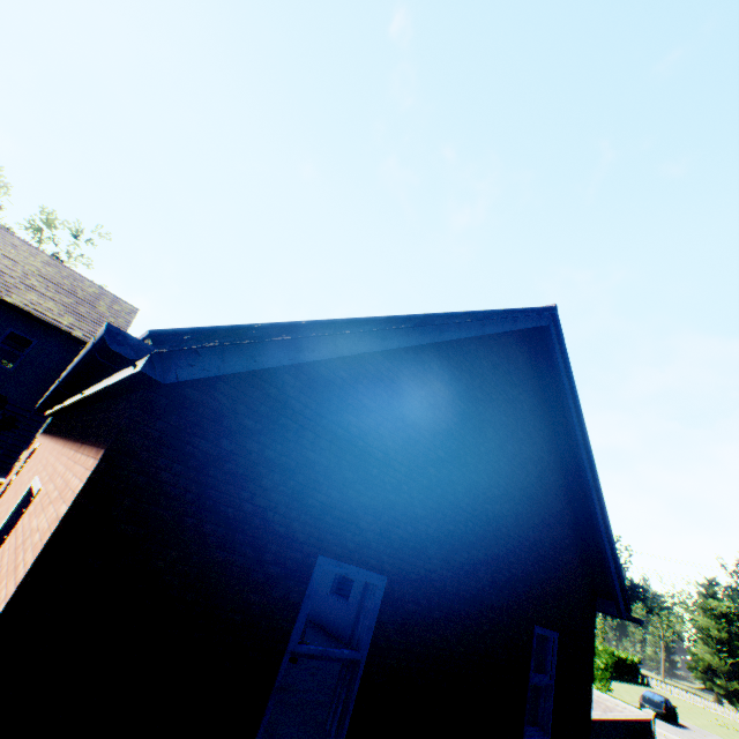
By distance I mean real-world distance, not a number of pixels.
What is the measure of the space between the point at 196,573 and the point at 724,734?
2239 inches

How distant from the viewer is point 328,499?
374cm

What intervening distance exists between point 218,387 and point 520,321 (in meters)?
4.87

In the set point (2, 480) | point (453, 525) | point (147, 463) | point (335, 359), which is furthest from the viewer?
point (2, 480)

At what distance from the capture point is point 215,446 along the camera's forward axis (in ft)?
9.96

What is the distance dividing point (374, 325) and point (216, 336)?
155 cm

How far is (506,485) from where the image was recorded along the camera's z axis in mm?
6199

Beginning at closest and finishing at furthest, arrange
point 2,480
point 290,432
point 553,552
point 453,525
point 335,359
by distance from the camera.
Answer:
point 290,432 → point 335,359 → point 453,525 → point 553,552 → point 2,480

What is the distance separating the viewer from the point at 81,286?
68.1 feet

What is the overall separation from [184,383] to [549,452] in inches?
278

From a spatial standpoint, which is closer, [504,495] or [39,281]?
[504,495]

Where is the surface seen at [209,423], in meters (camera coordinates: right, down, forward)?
(-1.31, 0.44, 3.03)

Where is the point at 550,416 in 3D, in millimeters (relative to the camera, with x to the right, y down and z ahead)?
(3773, 976, 7715)

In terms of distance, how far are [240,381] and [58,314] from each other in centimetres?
1966

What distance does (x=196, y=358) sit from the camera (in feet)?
8.25

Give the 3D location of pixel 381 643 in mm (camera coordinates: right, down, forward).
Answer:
(131, 2966, 3996)

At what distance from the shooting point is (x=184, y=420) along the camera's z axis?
9.50 ft

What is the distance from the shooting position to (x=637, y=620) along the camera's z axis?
791cm

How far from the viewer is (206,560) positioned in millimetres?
2891

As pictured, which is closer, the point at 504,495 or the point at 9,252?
the point at 504,495

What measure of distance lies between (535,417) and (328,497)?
510cm

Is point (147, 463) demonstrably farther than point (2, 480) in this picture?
No

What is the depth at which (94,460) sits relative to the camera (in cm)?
264
